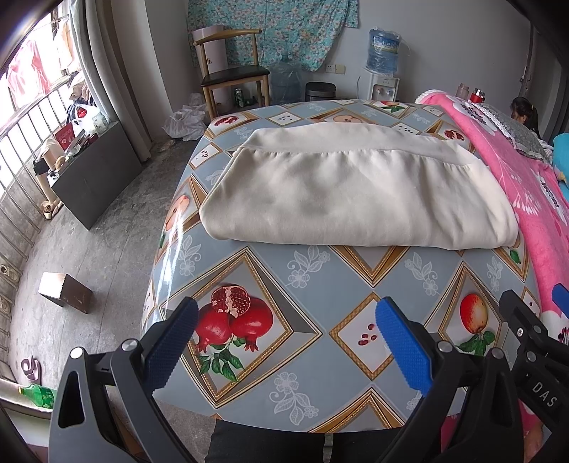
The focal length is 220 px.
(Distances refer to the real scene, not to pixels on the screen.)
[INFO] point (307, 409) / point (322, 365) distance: 4.8 cm
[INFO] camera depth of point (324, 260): 24.7 cm
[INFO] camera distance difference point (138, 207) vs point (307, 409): 84.2 cm
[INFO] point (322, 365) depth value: 18.2 cm
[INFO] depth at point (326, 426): 15.0 cm
